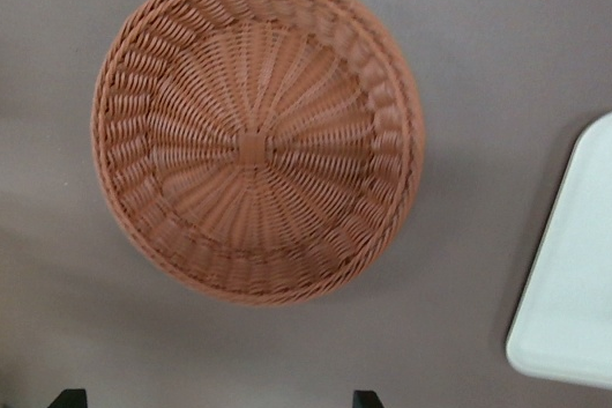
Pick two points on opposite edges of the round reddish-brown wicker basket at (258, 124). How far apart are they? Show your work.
Actual size ≈ 28.4 cm
Edges: (94, 136), (423, 136)
Size in pixels = 423 − 94 = 329 px
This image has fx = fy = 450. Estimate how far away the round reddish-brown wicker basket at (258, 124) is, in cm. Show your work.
Depth = focal length × actual size ÷ size in pixels = 450 × 28.4 ÷ 329 = 38.8 cm
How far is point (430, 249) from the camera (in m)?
0.45
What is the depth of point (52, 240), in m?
0.53
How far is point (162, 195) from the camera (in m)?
0.46
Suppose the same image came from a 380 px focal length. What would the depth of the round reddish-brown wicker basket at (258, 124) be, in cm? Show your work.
Depth = focal length × actual size ÷ size in pixels = 380 × 28.4 ÷ 329 = 32.8 cm
